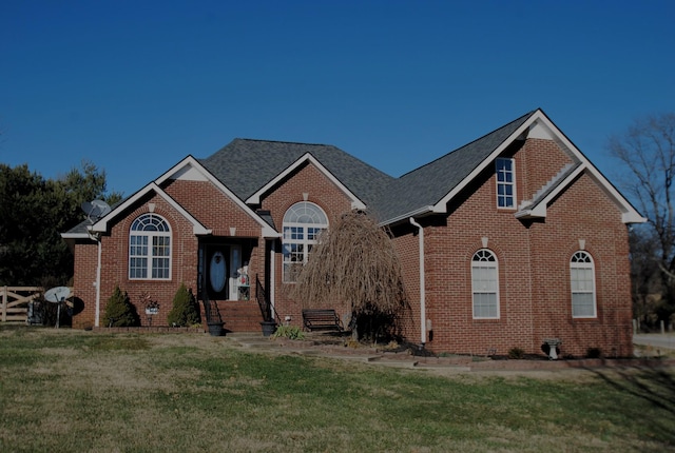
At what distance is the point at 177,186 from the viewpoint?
23.4 meters

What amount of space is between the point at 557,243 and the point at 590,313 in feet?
7.88

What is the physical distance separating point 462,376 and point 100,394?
7601mm

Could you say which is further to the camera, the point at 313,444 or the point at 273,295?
the point at 273,295

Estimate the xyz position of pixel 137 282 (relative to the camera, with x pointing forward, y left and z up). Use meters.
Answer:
(21.36, 6.68, -1.89)

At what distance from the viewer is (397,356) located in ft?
54.2

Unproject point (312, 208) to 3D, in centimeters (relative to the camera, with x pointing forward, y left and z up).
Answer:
(2536, 98, 73)

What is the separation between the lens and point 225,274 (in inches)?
973

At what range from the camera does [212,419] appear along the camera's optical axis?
9.44 meters

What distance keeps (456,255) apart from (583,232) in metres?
4.25

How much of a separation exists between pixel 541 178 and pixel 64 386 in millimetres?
14910

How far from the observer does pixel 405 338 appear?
20.4 metres

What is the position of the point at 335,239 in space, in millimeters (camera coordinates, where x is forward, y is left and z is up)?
(18328, 45, -378)

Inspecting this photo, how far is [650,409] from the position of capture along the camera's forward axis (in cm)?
1138

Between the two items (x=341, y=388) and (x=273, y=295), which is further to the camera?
(x=273, y=295)

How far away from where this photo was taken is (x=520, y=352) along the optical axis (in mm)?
18656

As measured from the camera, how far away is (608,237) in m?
20.1

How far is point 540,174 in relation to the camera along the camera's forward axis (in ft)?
66.0

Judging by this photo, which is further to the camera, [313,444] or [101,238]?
[101,238]

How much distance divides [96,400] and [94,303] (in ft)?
42.6

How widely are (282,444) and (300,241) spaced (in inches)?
657

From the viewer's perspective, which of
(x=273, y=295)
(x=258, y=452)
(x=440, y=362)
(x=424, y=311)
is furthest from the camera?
(x=273, y=295)

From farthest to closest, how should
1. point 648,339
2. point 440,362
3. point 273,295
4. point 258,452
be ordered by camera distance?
point 648,339
point 273,295
point 440,362
point 258,452
